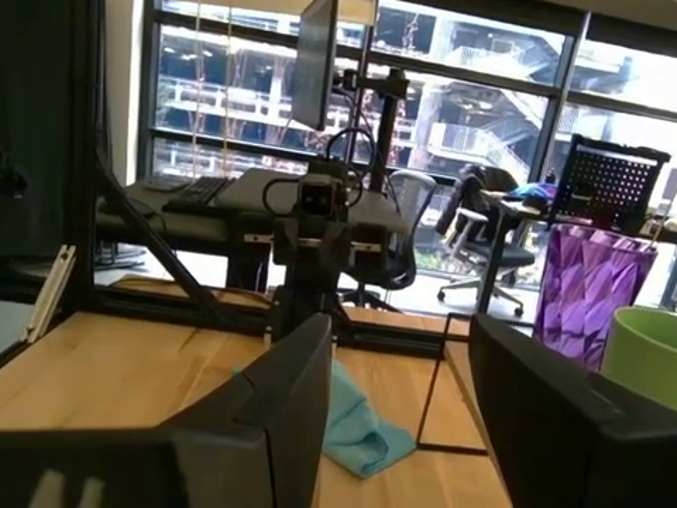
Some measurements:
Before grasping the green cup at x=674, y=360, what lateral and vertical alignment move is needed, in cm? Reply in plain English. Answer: Lining up the fingers on the green cup at x=674, y=360 means moving them 17.3 centimetres right and 9.7 centimetres down.
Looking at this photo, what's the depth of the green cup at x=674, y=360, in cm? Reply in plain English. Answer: In camera coordinates, the green cup at x=674, y=360 has a depth of 26.7 centimetres.
